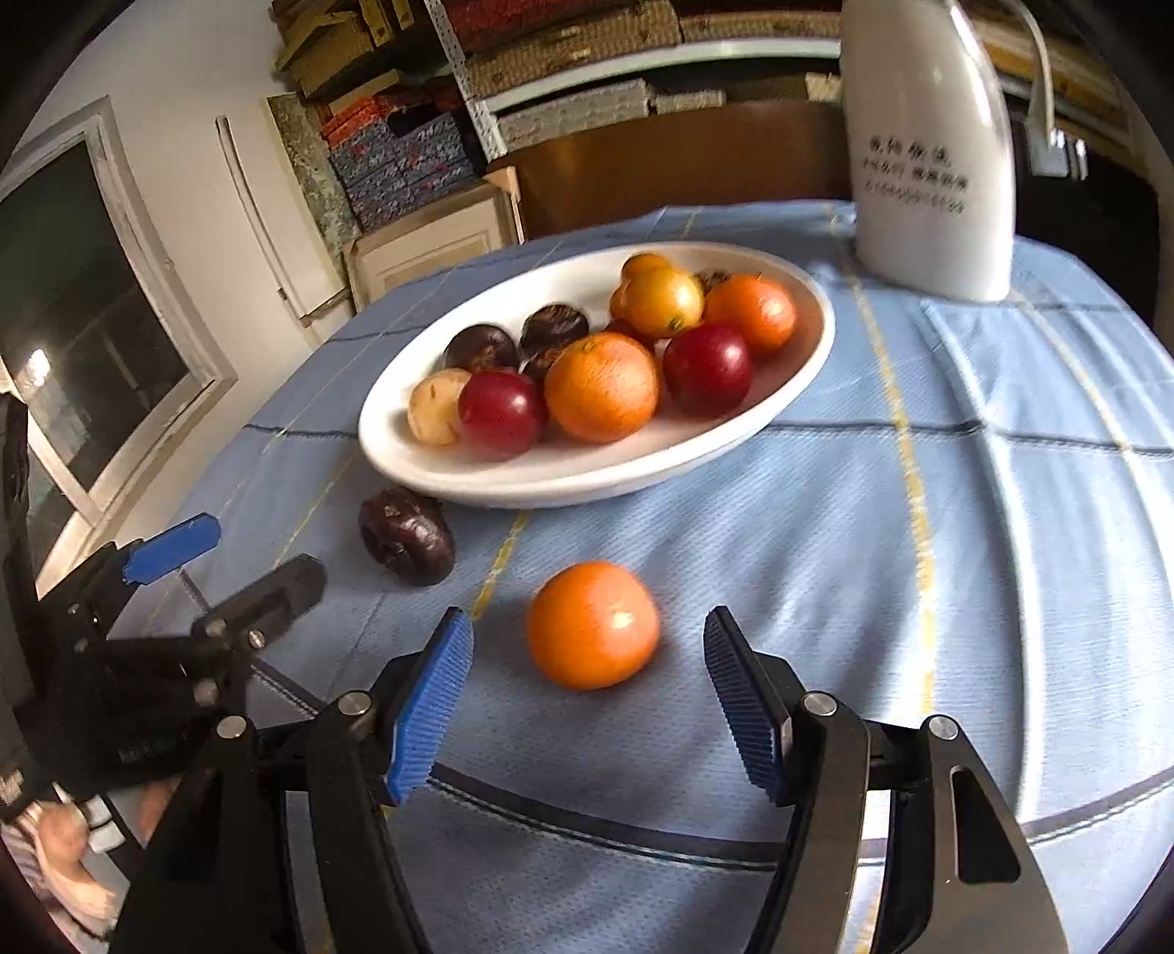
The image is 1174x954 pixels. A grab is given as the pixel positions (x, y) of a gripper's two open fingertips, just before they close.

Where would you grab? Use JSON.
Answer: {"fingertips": [[519, 694], [682, 593]]}

